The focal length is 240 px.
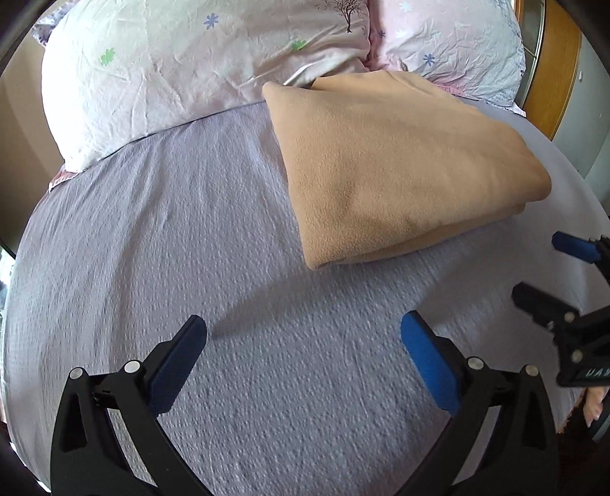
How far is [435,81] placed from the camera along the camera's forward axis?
305mm

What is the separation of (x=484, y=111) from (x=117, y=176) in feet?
2.02

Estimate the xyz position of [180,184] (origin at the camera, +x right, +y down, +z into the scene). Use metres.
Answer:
(-0.110, -0.058, 0.183)

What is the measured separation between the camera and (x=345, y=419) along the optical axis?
0.09m

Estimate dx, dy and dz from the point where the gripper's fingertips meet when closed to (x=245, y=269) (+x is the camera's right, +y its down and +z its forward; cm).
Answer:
(-3.4, -2.3, 0.4)

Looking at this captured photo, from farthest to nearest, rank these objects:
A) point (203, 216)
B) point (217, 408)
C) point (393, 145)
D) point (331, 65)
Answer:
point (331, 65) → point (203, 216) → point (393, 145) → point (217, 408)

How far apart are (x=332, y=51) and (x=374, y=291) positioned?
30.9 cm

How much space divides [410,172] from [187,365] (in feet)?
0.47

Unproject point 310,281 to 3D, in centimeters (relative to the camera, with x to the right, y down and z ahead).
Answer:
(0.3, 1.8, 12.9)

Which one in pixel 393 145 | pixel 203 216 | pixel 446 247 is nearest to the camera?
pixel 393 145

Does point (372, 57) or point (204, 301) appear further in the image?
point (372, 57)

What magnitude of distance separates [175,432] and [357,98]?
0.834ft

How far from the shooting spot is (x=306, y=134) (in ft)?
0.42

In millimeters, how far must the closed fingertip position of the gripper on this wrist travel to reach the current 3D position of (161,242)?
111

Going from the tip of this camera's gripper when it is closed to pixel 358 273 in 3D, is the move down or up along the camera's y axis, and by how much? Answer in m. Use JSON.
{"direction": "up", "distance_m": 0.021}

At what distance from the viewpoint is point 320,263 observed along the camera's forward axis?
112 mm

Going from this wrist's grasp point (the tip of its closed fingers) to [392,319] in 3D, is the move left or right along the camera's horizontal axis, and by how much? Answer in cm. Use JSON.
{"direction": "right", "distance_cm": 4.7}

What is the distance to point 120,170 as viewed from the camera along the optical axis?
0.686ft

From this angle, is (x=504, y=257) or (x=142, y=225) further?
(x=142, y=225)

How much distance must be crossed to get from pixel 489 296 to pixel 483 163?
0.277 feet

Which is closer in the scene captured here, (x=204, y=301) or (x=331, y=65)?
(x=204, y=301)

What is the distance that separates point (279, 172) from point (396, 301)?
0.13 metres

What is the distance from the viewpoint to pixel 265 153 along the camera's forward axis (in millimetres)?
199

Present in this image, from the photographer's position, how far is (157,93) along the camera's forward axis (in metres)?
0.19

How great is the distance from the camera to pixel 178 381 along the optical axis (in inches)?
2.92

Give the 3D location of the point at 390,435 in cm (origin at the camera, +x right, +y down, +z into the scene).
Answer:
(4.1, 8.8, 8.0)

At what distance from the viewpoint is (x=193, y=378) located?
0.322 feet
